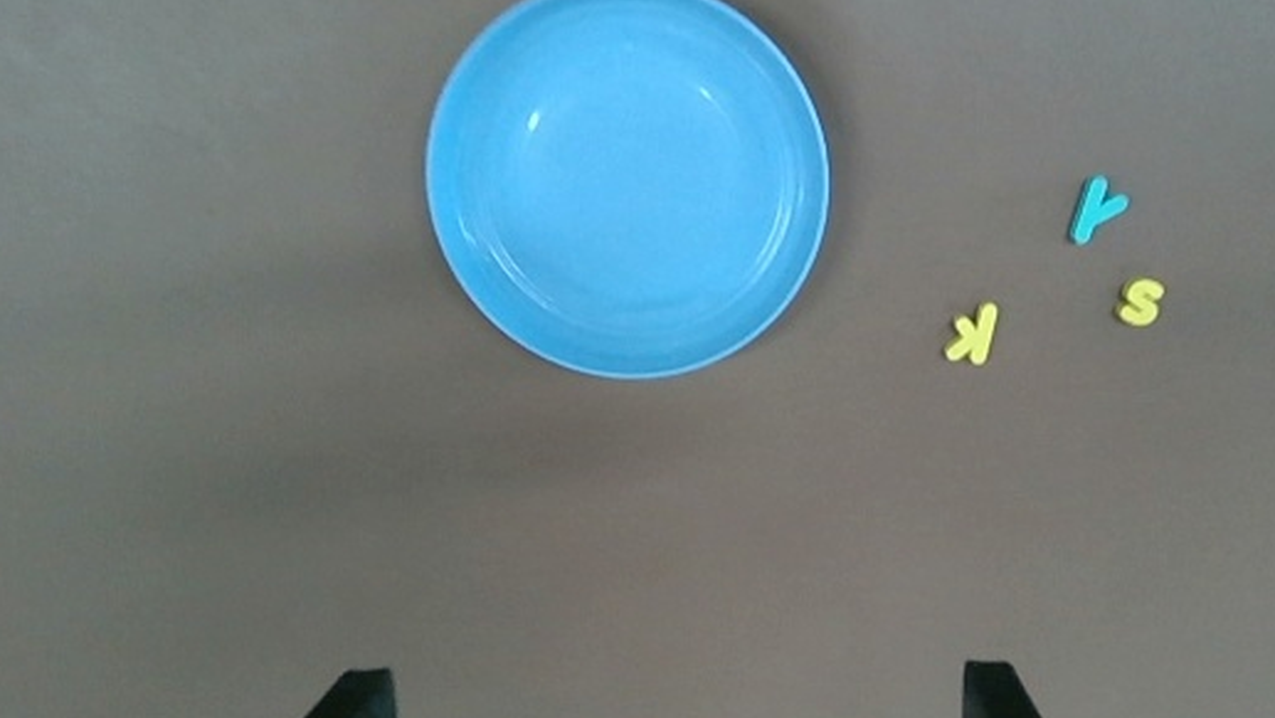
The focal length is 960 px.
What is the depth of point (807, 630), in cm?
56.4
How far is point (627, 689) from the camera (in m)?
0.57
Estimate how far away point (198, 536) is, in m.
0.54
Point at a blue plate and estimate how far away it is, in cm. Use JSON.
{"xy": [630, 173], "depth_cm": 48.7}
